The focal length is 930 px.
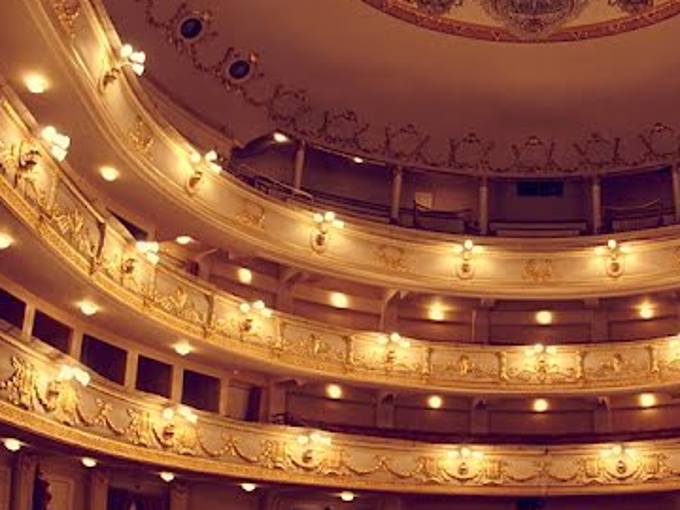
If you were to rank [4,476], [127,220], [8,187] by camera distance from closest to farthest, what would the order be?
[8,187] < [4,476] < [127,220]

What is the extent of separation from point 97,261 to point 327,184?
8.78 metres

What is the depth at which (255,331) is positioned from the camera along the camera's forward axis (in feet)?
61.8

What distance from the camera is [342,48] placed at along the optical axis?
758 inches

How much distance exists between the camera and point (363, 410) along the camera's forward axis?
21745 millimetres

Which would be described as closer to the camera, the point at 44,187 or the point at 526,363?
the point at 44,187

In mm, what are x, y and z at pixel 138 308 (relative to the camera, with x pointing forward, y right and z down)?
(15911, -3077, 855)

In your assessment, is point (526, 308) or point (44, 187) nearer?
point (44, 187)

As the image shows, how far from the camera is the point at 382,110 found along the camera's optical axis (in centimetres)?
2156

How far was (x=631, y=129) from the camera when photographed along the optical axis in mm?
21391

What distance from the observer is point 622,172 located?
72.6 ft

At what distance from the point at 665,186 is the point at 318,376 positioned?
1001cm

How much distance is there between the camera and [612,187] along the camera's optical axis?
75.6ft

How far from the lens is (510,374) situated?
20652 mm

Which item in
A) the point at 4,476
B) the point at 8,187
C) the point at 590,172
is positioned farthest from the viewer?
the point at 590,172

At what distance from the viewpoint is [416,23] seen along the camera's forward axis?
1836 cm

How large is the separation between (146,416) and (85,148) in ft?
14.7

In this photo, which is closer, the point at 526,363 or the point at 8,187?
the point at 8,187

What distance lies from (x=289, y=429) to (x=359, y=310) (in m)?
4.22

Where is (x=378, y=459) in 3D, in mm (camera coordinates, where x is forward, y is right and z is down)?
(19599, 861, 4240)

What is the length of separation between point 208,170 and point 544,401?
969 centimetres

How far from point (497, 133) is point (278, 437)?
890cm

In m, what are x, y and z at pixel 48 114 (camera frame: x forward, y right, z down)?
(14.53, -4.03, -2.02)
